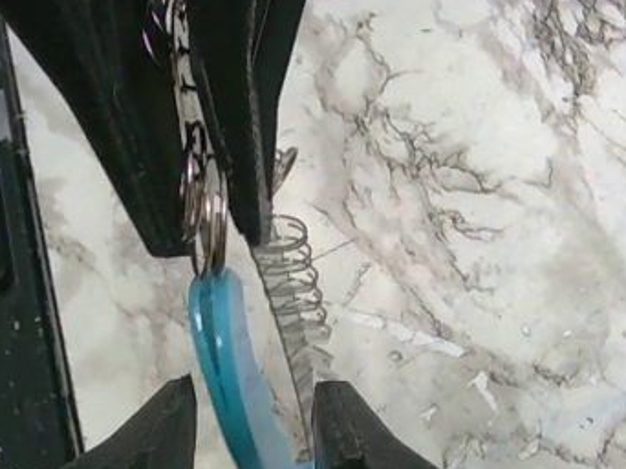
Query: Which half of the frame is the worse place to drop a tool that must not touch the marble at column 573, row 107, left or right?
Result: Right.
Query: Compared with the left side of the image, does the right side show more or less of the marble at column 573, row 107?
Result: More.
